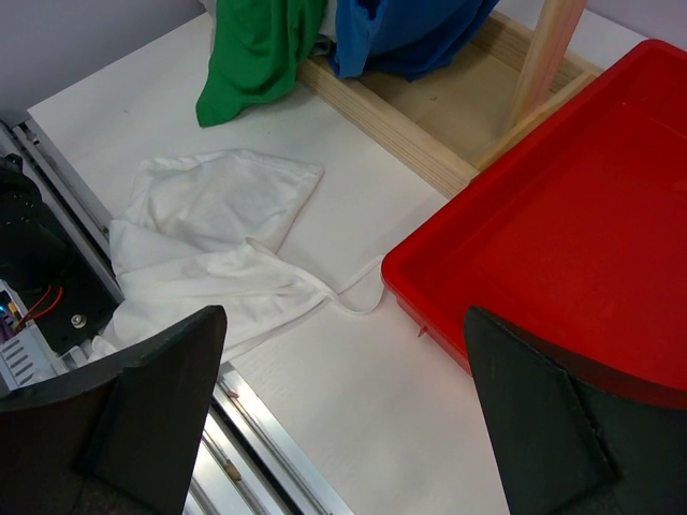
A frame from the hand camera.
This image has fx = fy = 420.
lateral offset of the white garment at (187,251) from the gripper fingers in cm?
Left: 16.2cm

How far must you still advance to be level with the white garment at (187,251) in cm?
20.6cm

